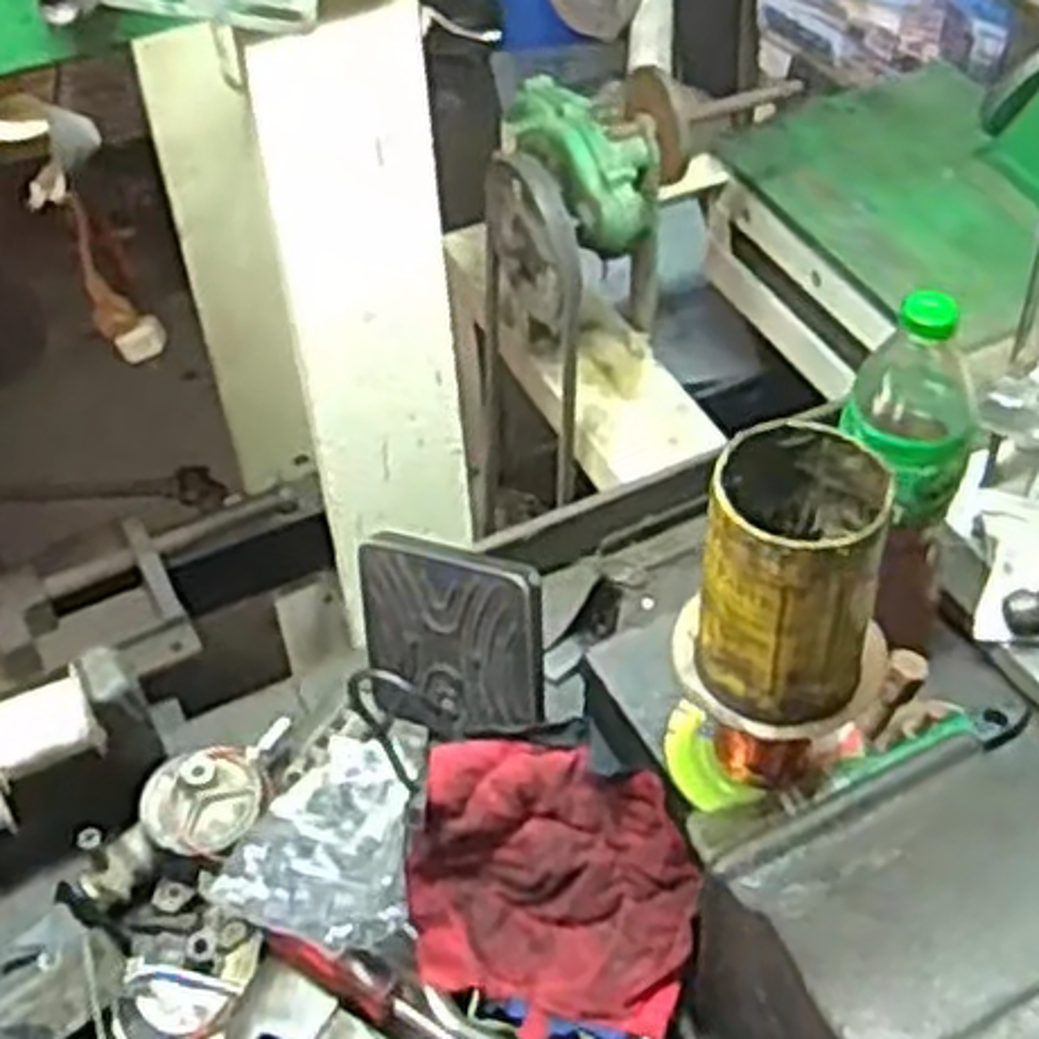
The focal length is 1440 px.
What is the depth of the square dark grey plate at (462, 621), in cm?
73.1
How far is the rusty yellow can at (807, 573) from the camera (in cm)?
62.7
